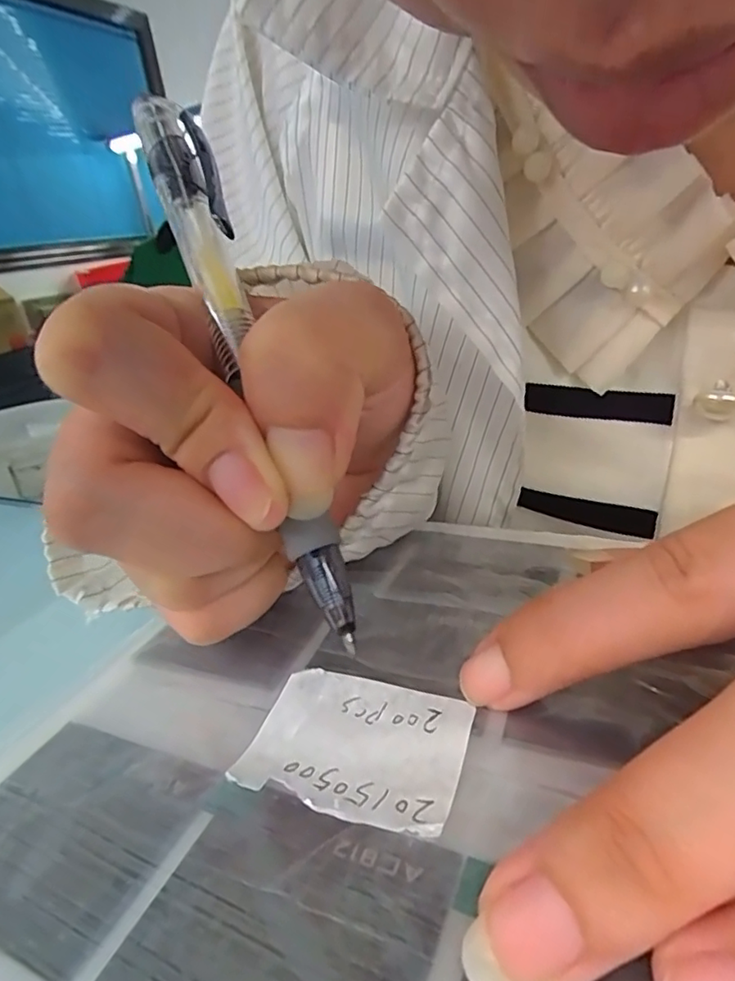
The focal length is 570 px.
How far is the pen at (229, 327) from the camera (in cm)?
12.5
